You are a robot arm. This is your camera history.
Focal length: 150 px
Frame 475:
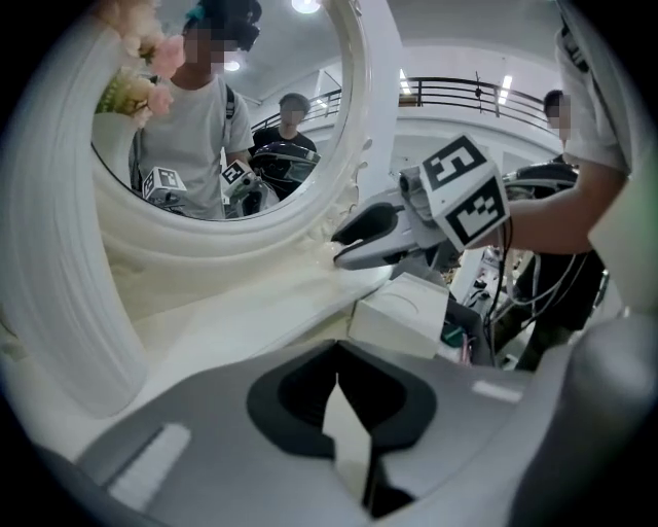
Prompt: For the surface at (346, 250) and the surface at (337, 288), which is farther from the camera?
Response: The surface at (337, 288).

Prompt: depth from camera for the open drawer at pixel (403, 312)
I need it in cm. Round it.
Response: 26 cm.

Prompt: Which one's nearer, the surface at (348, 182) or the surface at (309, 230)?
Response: The surface at (309, 230).

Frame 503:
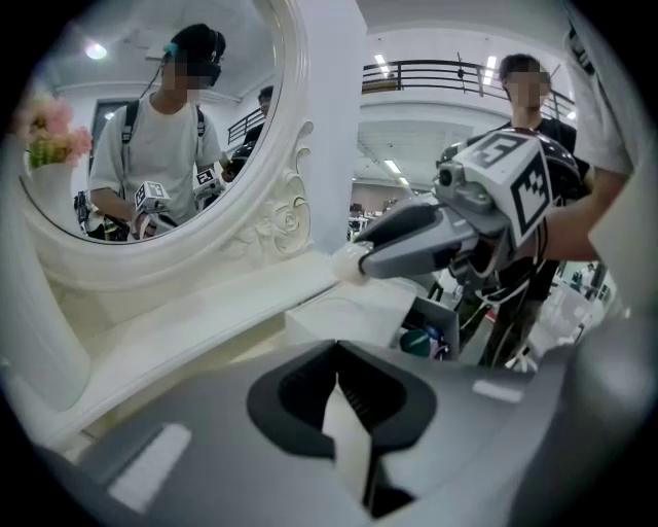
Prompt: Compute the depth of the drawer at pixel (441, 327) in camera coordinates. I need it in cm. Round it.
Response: 29 cm.

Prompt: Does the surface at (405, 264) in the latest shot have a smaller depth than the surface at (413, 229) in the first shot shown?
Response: Yep.

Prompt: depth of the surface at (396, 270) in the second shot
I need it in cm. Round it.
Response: 12 cm.

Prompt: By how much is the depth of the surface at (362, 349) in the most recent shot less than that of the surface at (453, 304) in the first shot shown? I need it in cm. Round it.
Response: 25 cm.

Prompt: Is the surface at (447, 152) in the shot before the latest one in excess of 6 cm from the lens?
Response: Yep.

